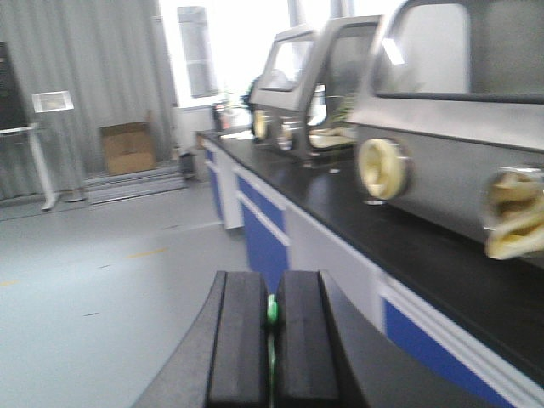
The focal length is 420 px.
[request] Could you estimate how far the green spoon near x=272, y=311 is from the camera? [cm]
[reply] 10.2
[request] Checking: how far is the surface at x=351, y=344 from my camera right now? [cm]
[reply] 8.4
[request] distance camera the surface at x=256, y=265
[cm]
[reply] 216.1
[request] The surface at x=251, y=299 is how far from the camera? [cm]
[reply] 10.2
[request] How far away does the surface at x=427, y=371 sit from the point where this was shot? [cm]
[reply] 7.6
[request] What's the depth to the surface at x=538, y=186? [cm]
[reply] 64.6
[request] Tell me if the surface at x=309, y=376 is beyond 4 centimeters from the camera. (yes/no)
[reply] yes
